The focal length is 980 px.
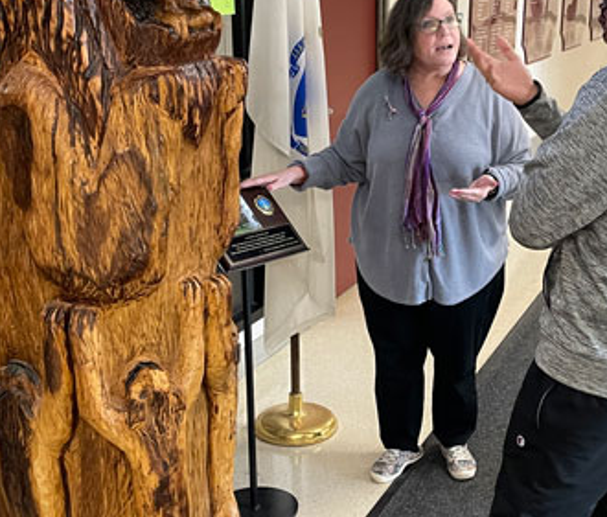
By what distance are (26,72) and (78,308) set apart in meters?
0.44

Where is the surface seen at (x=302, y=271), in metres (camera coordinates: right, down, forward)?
(0.00, 0.04, 3.22)

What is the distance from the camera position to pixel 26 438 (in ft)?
6.38

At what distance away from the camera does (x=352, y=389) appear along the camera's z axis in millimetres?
3576

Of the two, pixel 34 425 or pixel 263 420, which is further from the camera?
pixel 263 420

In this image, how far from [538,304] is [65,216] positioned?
3.28 m

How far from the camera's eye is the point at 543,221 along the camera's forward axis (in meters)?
1.57

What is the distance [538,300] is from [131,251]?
3213mm

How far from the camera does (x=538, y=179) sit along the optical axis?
5.20 ft

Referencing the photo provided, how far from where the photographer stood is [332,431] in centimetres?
322

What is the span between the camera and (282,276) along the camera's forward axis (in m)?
3.25

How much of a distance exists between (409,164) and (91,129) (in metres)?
1.08

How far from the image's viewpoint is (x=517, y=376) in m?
3.69

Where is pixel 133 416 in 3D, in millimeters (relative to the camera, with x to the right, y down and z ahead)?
(-329, 307, 1915)

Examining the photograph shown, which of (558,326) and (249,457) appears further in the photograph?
(249,457)

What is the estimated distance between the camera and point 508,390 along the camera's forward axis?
3554 mm

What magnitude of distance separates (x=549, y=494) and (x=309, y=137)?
1688mm

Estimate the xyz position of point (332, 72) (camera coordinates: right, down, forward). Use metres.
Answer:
(0.13, -0.80, 4.23)

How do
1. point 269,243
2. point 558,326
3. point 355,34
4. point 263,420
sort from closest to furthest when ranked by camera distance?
point 558,326 → point 269,243 → point 263,420 → point 355,34

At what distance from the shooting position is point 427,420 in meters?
3.32

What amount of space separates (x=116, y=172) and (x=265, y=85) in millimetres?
1304

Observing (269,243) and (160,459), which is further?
(269,243)

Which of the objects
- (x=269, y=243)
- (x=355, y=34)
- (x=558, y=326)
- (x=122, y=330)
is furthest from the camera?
(x=355, y=34)
